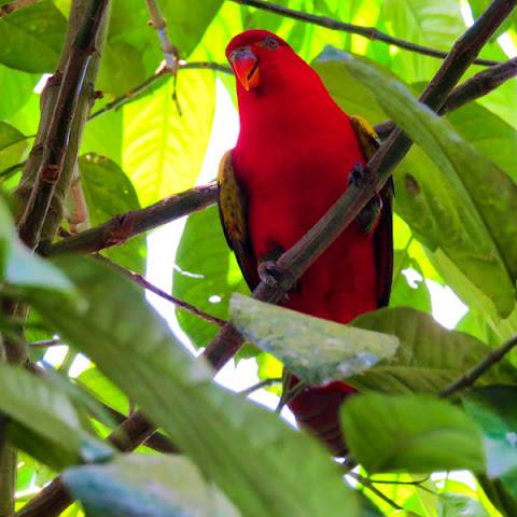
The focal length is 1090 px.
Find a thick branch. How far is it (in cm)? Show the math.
Position in the image: (137, 222)
Endpoints: (46, 254), (217, 192)
Span in the image = √((217 - 46)² + (254 - 192)²) = 182 px
Actual span ≈ 11.1 cm
Distance = focal length · actual span / span in the image = 1090 · 11.1 / 182 = 66.5 cm
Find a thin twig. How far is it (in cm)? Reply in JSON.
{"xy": [492, 79], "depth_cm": 62.2}
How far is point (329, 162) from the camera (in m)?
0.827
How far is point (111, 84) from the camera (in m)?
0.757
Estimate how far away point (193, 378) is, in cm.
38.0
